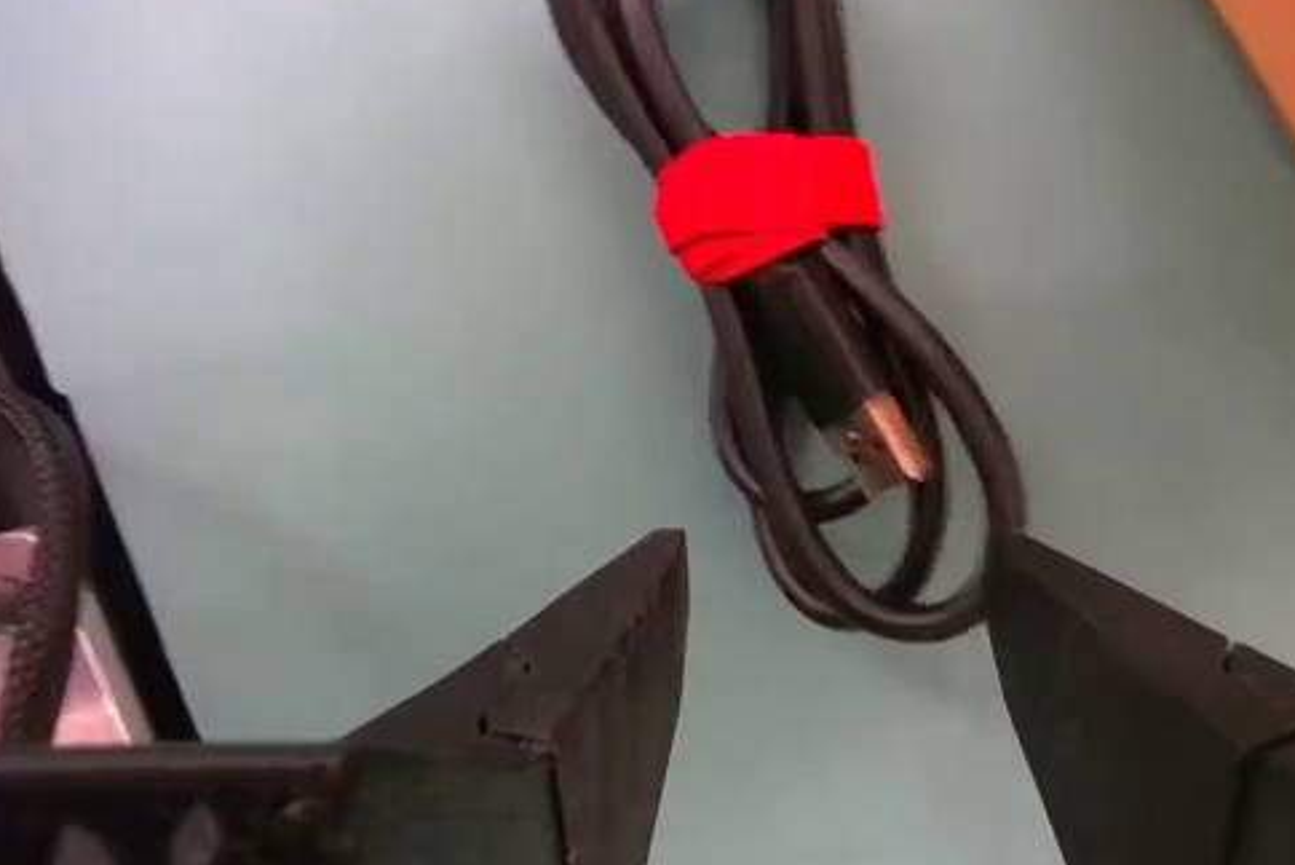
Before I do anything, I need to know how wide the red strap at (766, 207) is. In cm, please. Format: JSON
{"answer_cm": 1.8}
How long is the red strap at (766, 207) in actual size? In cm, please. Format: JSON
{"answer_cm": 3.1}
Need depth of the red strap at (766, 207) from the camera. In cm, please. Format: JSON
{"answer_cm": 11.7}
